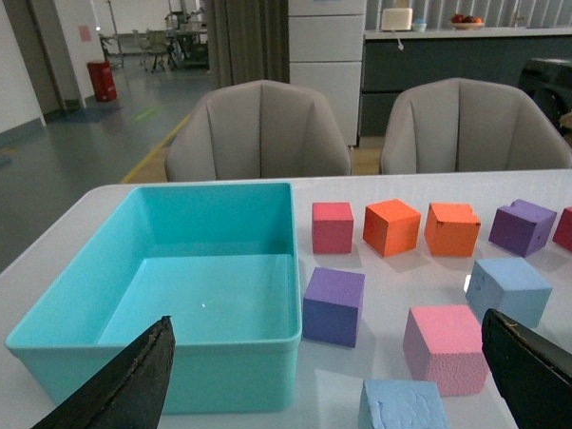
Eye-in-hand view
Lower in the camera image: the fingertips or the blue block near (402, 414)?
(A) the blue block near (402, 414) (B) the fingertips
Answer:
(A)
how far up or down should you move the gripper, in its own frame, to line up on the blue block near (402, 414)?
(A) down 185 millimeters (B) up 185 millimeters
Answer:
(A)
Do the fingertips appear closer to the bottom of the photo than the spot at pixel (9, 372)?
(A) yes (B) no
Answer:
(B)
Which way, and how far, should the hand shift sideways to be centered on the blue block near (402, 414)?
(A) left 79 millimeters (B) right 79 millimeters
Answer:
(B)
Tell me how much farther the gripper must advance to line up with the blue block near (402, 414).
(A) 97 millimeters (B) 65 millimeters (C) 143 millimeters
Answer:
(A)
